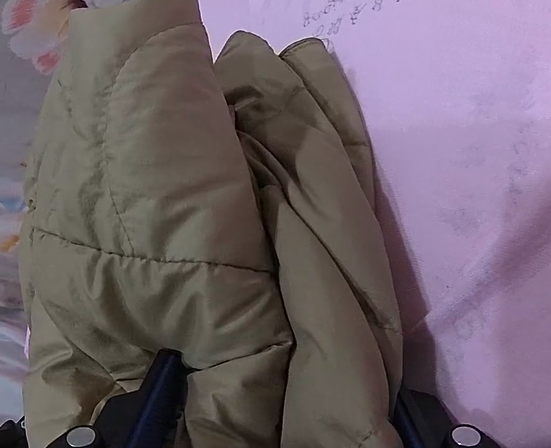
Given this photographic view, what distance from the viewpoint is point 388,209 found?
13.4 centimetres

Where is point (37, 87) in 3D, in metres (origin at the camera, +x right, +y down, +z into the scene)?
(-0.423, -0.258, 0.586)

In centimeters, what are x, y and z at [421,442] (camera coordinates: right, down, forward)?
(3.4, 4.9, 7.6)

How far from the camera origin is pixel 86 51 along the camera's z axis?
0.11 metres

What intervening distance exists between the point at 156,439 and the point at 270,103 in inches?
4.66

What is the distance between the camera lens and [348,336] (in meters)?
0.09

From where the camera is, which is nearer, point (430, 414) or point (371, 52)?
point (430, 414)

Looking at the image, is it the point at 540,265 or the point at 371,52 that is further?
the point at 371,52

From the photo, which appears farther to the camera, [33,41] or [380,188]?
[33,41]

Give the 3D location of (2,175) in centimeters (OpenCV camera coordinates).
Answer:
(-57.1, -11.7, 68.3)

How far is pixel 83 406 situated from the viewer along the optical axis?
10.0 cm

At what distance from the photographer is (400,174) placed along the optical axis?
0.435 ft

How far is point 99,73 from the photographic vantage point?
10.5 cm

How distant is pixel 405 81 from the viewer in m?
0.14

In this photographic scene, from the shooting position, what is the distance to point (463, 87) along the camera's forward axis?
11.7 centimetres

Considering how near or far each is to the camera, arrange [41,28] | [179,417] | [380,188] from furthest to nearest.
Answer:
1. [41,28]
2. [380,188]
3. [179,417]

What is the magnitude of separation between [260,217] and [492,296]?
71 millimetres

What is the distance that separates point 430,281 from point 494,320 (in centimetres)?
2.5

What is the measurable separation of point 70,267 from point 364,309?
0.09 m

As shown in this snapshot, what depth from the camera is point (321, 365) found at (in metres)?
0.09

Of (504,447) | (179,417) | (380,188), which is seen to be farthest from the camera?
(380,188)

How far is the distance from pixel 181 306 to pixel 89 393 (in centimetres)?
4.5
